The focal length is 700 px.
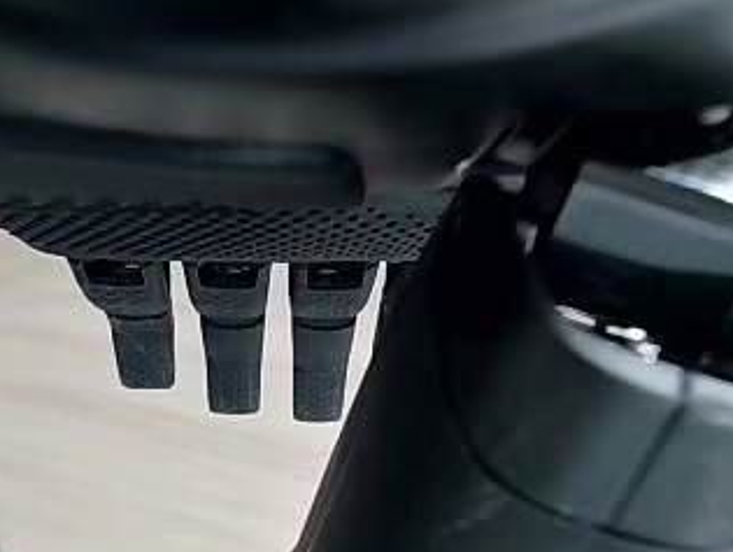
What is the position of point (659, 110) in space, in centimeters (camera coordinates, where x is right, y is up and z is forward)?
(2.1, 1.2, 5.8)

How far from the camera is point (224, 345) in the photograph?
0.566 feet

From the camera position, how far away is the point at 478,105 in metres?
0.057

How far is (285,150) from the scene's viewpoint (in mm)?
61

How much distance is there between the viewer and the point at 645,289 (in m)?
0.060

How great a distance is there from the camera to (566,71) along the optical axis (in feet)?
0.177

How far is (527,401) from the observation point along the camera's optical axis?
53 mm

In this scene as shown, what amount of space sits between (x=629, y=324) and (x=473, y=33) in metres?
0.026

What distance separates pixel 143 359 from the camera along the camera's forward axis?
17.1 centimetres

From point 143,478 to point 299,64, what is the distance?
569 millimetres

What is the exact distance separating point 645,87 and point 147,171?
0.040m

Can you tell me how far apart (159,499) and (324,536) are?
0.546 m

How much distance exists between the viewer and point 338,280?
5.14 inches

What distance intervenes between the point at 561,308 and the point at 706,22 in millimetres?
21

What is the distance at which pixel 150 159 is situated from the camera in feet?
0.200

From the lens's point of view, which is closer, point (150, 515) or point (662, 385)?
point (662, 385)

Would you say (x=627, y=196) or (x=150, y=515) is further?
(x=150, y=515)

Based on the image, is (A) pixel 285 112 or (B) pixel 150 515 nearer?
(A) pixel 285 112

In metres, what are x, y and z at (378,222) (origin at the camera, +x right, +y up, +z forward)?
(0.001, 0.006, 0.089)

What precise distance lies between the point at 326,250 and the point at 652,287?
4.6 centimetres

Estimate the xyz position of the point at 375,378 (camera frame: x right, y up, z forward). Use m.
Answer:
(0.001, -0.010, 0.065)
